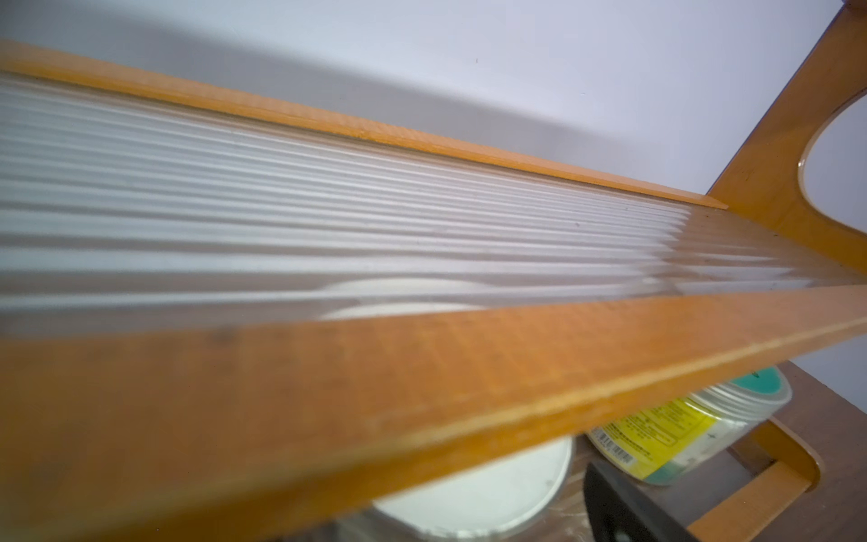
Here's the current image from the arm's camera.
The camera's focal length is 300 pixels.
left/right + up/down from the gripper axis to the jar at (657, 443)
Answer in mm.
136 to the right, then 72 down

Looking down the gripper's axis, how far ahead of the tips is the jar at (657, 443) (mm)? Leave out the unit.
63

